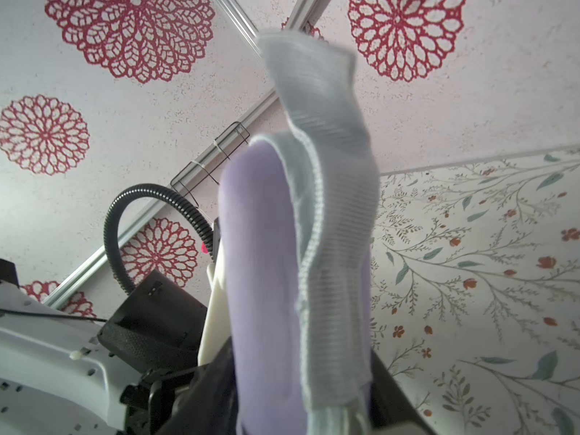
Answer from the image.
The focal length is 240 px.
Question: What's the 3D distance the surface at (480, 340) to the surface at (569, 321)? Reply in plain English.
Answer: Just about 2.8 in.

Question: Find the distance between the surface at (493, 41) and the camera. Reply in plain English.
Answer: Close to 13.3 in.

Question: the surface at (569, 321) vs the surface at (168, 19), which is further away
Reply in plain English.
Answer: Looks like the surface at (168, 19).

